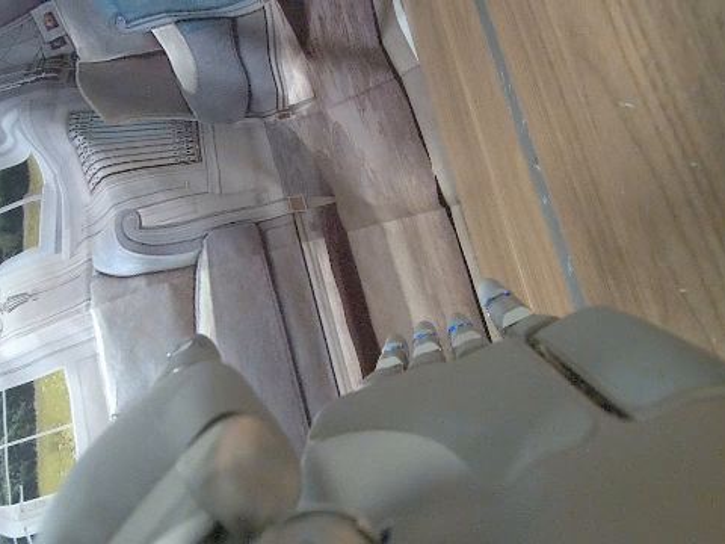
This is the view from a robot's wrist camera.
Taking depth into account, what's the distance between the table at [662, 151] and the spot at [635, 38], in inches?
Measured in 3D, the distance from the table at [662, 151] to the spot at [635, 38] is 1.7 inches.
From the camera, how far is the table at [662, 151], in inches?
The distance from the camera to the table at [662, 151] is 5.7 inches.
Which sits closer to the camera, the spot at [635, 38] or the spot at [589, 102], in this frame?
For the spot at [635, 38] versus the spot at [589, 102], closer to the camera is the spot at [635, 38].
Would you say the spot at [141, 239] lies more than 7 inches from where the camera is? Yes or no?
yes
Find the distance between the spot at [64, 324] and the camera. I need it in inches.
The estimated depth of the spot at [64, 324] from the camera is 18.8 inches.
Judging from the image, how far is the spot at [478, 244] from the spot at [132, 37], in inches?
Going straight from the spot at [478, 244] to the spot at [132, 37] covers 26.9 inches.
Determine whether the spot at [132, 37] is positioned farther from the camera than the spot at [618, 283]. Yes or no?
yes
What's the depth of the spot at [478, 244] in this frame, in inches?
From where the picture was taken, the spot at [478, 244] is about 19.1 inches away.
